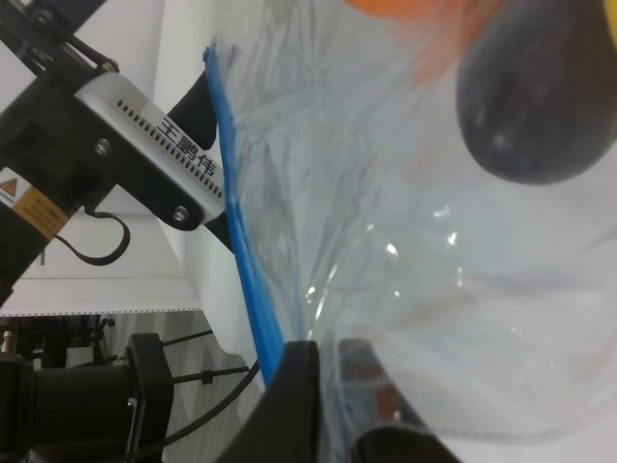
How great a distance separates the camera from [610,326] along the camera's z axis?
0.197m

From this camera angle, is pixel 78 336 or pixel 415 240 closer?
pixel 415 240

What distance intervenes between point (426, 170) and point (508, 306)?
0.076 m

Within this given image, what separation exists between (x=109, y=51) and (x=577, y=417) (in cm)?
78.6

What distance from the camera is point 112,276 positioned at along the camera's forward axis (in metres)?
1.487

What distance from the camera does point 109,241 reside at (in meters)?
1.436

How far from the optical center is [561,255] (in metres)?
0.214

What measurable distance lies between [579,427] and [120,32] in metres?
0.783

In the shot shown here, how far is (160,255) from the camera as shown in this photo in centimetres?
150.1

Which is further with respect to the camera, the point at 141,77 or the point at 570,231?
the point at 141,77

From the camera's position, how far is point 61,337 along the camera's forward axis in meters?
3.961

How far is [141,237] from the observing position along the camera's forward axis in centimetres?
145.9

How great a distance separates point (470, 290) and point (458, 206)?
1.48 inches

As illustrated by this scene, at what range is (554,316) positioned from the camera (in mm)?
214

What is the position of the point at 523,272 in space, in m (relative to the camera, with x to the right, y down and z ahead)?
(0.084, 0.014, 0.228)

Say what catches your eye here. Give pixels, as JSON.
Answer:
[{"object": "strip", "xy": [236, 251]}]

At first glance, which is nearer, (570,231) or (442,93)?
(570,231)

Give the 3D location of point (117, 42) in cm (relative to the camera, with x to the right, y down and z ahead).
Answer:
(-24.9, -25.2, 76.9)
